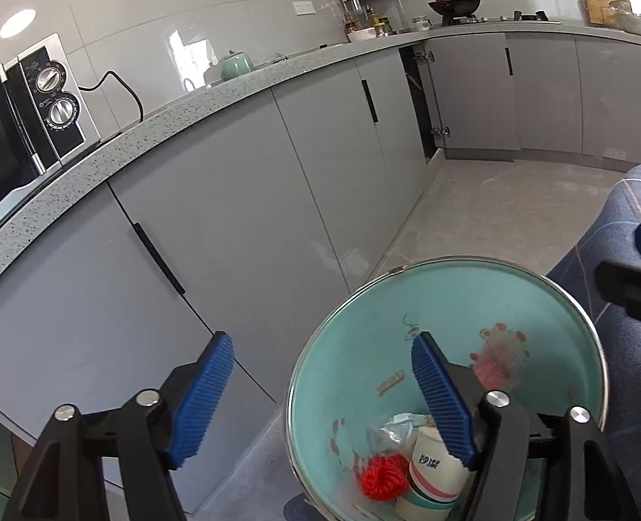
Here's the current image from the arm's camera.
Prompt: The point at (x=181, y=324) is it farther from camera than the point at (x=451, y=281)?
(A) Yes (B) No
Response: A

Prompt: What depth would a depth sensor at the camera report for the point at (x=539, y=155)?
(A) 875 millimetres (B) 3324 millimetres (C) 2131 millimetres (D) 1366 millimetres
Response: D

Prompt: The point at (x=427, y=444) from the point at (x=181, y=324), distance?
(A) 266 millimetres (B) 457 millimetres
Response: B

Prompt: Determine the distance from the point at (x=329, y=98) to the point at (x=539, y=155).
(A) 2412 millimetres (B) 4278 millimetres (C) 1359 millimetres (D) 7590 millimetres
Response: C

